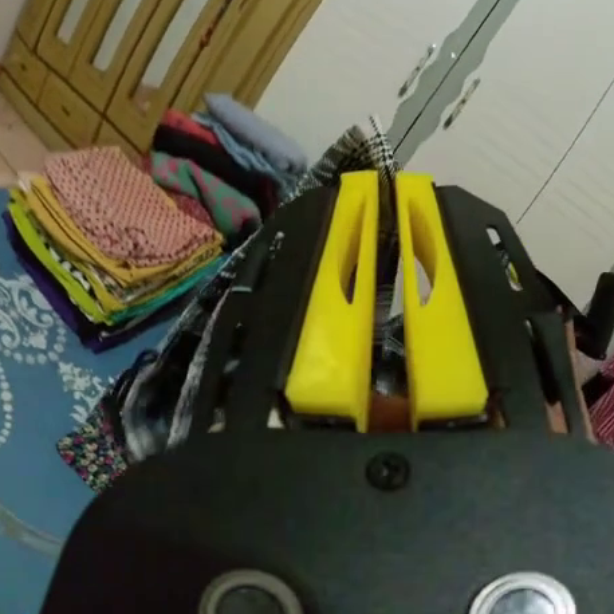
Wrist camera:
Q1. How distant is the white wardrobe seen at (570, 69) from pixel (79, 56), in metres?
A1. 3.63 m

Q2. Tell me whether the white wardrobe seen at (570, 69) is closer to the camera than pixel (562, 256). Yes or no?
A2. yes

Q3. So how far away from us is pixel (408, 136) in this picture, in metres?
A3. 2.05 m

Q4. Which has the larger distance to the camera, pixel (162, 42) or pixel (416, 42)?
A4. pixel (162, 42)

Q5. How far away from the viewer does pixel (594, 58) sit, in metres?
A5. 1.50 m

